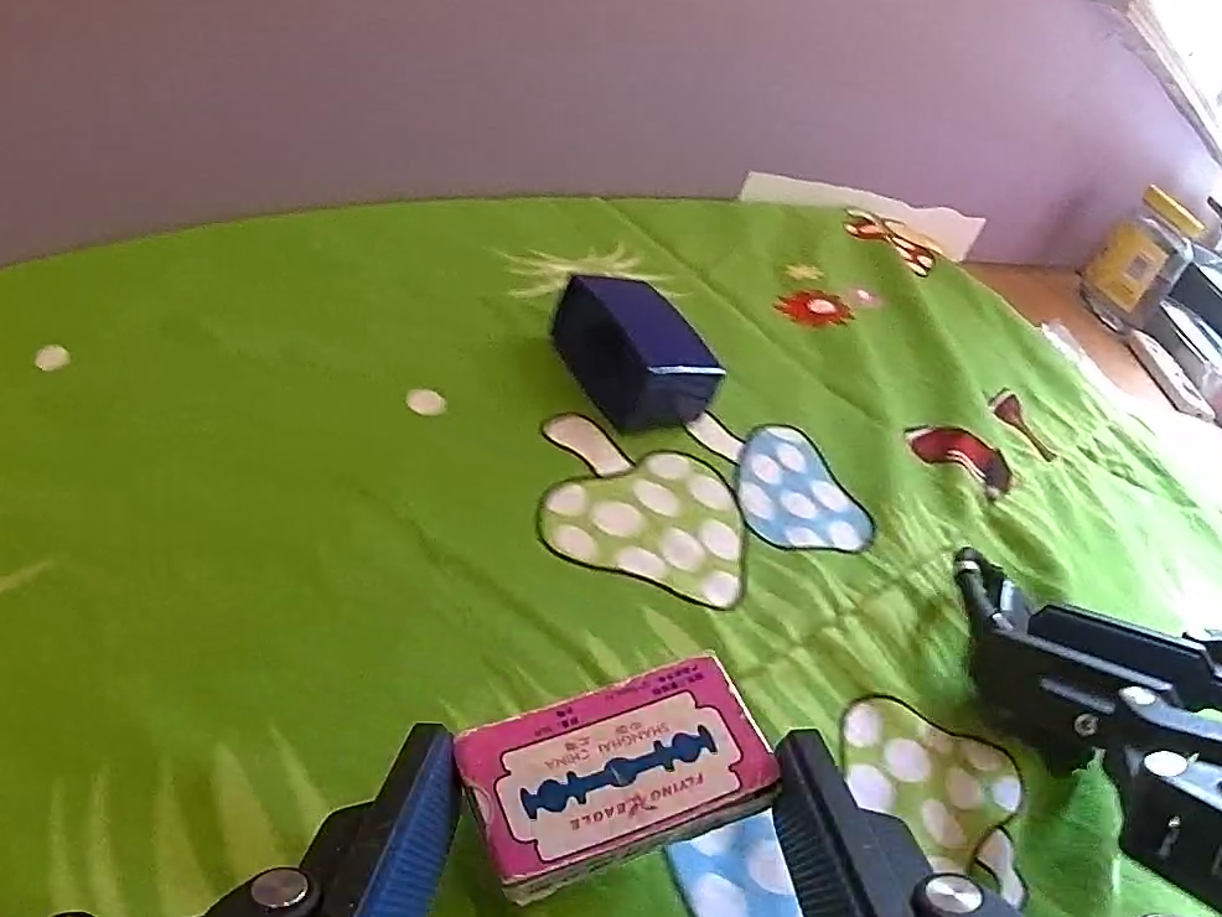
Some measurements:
the pink razor-blade box seen at 621,789 measured length - 5 cm
d(the pink razor-blade box seen at 621,789, the green cloth seen at 131,554) - 11 cm
the green cloth seen at 131,554 camera range - 14 cm
the pink razor-blade box seen at 621,789 distance from lens - 11 cm
